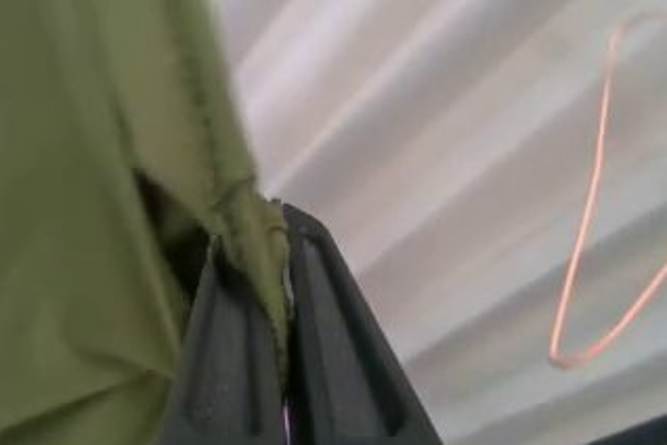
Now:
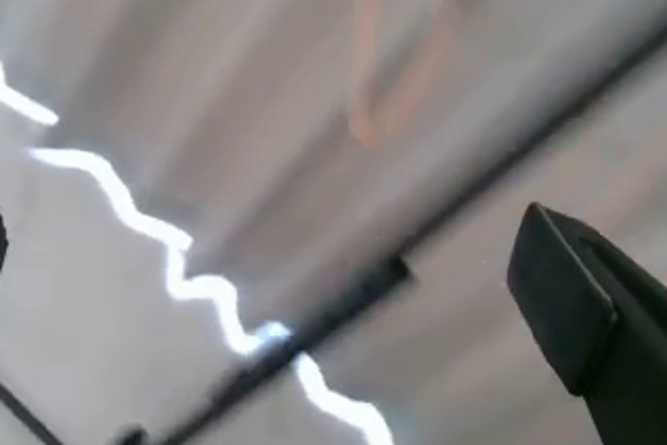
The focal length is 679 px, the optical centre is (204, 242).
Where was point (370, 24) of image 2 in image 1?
[576, 203]
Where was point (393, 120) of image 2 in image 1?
[581, 304]
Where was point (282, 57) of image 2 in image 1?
[475, 214]
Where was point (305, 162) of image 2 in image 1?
[475, 322]
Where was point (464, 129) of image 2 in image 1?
[661, 333]
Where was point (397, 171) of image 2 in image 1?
[574, 357]
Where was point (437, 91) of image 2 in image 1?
[637, 287]
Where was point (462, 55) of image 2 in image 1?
out of view
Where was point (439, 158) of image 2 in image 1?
[625, 356]
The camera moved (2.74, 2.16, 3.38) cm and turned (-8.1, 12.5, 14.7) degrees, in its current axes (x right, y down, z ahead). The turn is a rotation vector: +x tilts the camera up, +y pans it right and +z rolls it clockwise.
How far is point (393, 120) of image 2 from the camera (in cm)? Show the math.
Match in image 1: (581, 304)
Lens distortion: small
With the camera's turn undone = (581, 304) rotated by (8.1, -12.5, -14.7) degrees = (400, 136)
Shift in y = 136 - 120 = 16 px
Pixels from centre = 136 - 242 = -106 px
Depth = (focal length * move down - pixels from centre * move ahead) / shift = (679 * 2.16 - (-106) * 3.38) / 16 = (1466.64 - (-358.28)) / 16 = 1824.92 / 16 = 114.1 cm
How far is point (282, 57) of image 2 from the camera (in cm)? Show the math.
Match in image 1: (475, 214)
Lens distortion: small
With the camera's turn undone = (475, 214) rotated by (8.1, -12.5, -14.7) degrees = (293, 74)
Shift in y = 74 - 57 = 17 px
Pixels from centre = 74 - 242 = -168 px
Depth = (focal length * move down - pixels from centre * move ahead) / shift = (679 * 2.16 - (-168) * 3.38) / 17 = (1466.64 - (-567.84)) / 17 = 2034.48 / 17 = 119.7 cm
